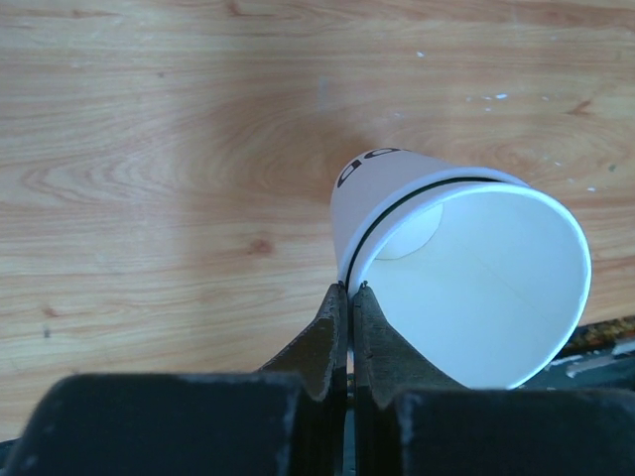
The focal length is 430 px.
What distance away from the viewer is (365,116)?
0.276 metres

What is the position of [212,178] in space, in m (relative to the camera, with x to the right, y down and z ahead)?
(-0.063, -0.036, 0.267)

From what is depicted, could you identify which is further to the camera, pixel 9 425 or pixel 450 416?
pixel 9 425

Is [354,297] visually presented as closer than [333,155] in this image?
Yes

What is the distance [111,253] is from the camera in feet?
0.882

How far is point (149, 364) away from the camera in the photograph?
0.299 metres

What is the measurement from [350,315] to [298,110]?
0.181 meters

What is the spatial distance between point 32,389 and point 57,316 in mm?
54

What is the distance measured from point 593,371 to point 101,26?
1.674 feet

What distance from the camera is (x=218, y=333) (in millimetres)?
304

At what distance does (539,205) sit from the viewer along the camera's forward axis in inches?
5.64

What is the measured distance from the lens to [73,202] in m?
0.254

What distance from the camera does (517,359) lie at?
0.159 m

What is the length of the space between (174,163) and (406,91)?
0.152 m

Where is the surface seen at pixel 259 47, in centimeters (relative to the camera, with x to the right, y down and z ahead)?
(-3.3, -10.9, 24.9)

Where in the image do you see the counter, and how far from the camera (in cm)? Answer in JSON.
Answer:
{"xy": [126, 149], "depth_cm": 25.1}

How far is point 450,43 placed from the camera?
0.273m

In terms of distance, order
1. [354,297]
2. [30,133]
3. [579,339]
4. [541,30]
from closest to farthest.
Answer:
[354,297] < [30,133] < [541,30] < [579,339]
